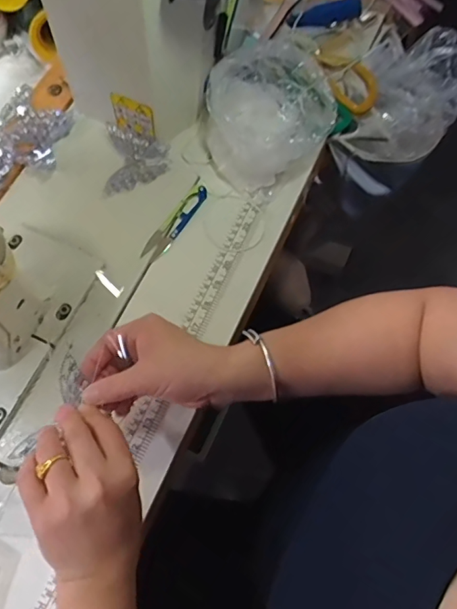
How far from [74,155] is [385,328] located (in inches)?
15.26

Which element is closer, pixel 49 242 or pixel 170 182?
pixel 49 242

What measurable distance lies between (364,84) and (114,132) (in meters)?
0.297

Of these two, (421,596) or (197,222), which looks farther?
(197,222)

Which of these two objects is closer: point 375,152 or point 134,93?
point 134,93

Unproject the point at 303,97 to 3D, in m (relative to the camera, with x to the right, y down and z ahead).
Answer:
(0.084, -0.232, 0.547)

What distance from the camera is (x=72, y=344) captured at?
1.549 ft

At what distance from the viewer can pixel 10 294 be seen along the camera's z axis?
1.357 ft

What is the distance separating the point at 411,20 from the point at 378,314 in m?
0.490

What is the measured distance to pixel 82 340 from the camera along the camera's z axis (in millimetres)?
473

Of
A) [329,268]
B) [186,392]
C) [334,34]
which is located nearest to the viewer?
[186,392]

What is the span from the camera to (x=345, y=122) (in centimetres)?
56.4

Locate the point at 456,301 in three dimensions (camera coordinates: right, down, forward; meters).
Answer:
(0.184, -0.002, 0.391)

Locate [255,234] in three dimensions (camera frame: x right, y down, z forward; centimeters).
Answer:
(2.8, -7.5, 51.8)

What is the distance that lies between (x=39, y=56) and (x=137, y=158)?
8.65 inches

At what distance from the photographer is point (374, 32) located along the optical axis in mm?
637

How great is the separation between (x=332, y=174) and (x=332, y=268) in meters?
0.598

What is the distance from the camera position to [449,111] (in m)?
0.598

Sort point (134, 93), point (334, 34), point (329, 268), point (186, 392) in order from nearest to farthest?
point (186, 392), point (134, 93), point (334, 34), point (329, 268)

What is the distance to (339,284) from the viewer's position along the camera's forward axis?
4.207ft

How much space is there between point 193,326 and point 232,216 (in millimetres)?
135

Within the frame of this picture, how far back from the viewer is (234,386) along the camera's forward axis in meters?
0.380

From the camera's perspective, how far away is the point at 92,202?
1.713ft
